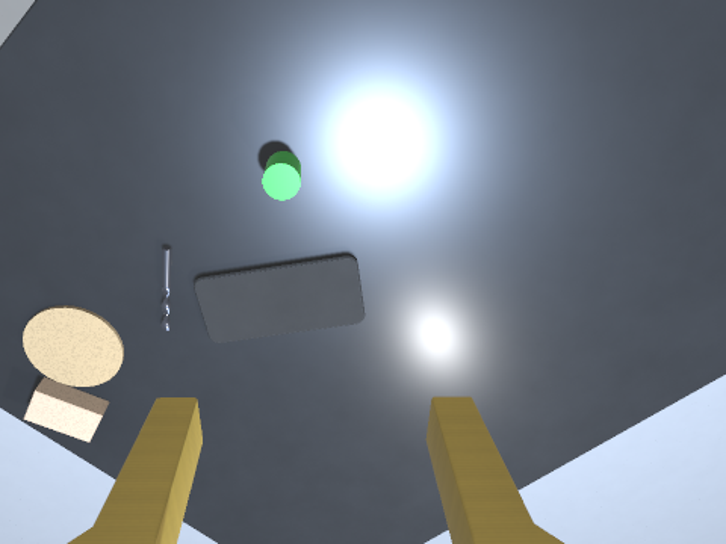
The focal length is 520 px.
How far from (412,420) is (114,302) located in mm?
315

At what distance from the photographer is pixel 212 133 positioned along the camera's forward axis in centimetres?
39.0

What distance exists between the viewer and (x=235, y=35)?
361mm

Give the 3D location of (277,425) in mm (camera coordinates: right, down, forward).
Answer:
(-89, 159, 532)

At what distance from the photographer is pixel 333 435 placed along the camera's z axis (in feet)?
1.787

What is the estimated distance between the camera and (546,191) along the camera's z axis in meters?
0.438

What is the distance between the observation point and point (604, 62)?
39.5cm

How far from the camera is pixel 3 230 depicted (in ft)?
1.341

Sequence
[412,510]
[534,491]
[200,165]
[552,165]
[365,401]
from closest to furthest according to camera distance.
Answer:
[200,165] < [552,165] < [365,401] < [412,510] < [534,491]

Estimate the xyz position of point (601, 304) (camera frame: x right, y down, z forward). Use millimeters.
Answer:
(217, 30, 496)

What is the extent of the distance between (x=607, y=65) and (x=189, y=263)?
361 millimetres

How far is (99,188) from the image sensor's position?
1.314ft

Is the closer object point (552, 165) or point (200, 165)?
point (200, 165)

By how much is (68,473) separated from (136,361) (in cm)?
159.4

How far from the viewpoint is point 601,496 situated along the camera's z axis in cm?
197.6

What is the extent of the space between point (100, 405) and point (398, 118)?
387mm

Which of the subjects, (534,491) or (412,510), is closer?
(412,510)

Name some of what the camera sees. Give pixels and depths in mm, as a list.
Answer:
- cylinder (282, 176): 375 mm
- phone (280, 298): 453 mm
- coaster (73, 346): 462 mm
- box (65, 410): 473 mm
